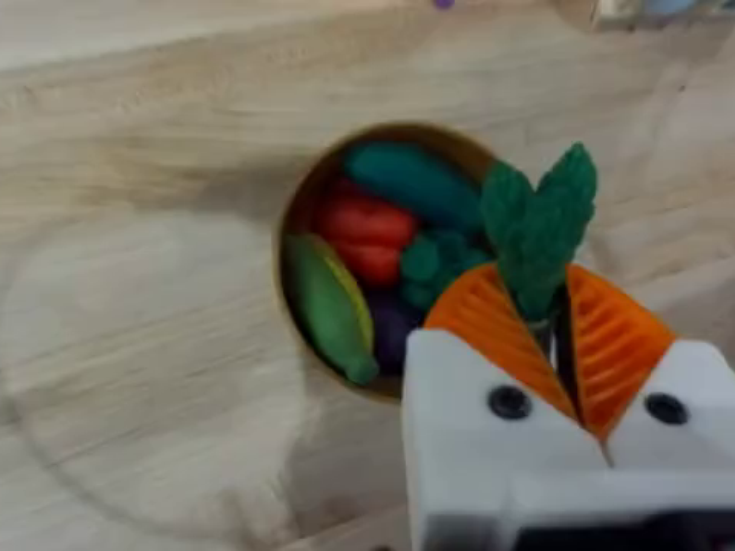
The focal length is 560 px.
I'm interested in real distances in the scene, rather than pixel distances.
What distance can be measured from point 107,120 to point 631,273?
0.369 m

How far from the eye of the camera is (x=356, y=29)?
38.8cm

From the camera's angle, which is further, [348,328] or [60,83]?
[60,83]

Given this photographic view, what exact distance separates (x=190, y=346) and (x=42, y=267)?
0.096 metres

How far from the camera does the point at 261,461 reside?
34.0 cm

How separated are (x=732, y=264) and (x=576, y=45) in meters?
0.206

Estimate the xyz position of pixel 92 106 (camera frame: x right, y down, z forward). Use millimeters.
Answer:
(-168, -104, 350)

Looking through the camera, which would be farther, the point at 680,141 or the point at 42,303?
the point at 680,141

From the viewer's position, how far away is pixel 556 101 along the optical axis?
0.408m

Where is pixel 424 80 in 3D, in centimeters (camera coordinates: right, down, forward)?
(4.1, -13.7, 39.2)

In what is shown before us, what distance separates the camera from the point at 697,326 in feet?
1.330

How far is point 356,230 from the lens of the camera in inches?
12.01

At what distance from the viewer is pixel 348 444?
0.350 m

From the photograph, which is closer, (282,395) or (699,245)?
(282,395)

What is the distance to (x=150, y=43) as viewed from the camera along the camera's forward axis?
1.186ft

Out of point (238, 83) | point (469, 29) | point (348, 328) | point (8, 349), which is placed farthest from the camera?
point (469, 29)

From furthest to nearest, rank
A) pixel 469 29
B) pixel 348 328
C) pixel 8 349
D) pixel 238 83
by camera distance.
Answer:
pixel 469 29, pixel 238 83, pixel 8 349, pixel 348 328

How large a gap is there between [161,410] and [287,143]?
18.4 centimetres

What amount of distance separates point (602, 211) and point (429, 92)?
0.501 ft

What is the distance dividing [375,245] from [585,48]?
0.250 m

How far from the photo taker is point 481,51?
0.403 m

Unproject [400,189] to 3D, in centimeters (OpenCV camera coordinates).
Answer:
(1.8, -4.6, 29.4)

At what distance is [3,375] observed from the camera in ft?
1.055
